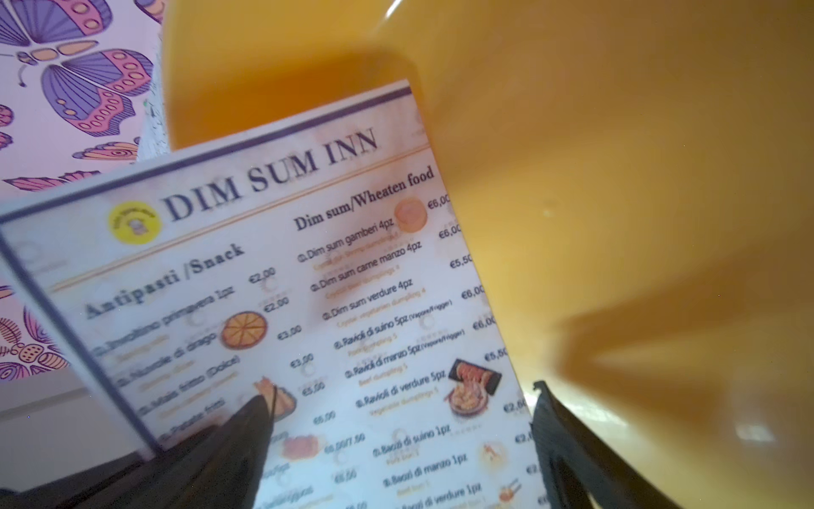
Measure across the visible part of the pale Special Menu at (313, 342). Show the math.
True size ≈ 13.6 cm
Edge pixels: (109, 405), (483, 290)
Apparent size = sqrt((483 - 109)^2 + (405 - 290)^2) = 391 px
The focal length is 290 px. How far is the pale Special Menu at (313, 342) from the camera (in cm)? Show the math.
Depth = focal length * true size / apparent size = 290 * 13.6 / 391 = 10.1 cm
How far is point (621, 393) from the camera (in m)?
0.088
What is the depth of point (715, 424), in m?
0.076
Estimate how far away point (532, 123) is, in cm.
8.7
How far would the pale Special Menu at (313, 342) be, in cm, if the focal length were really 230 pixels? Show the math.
Depth = focal length * true size / apparent size = 230 * 13.6 / 391 = 8.0 cm
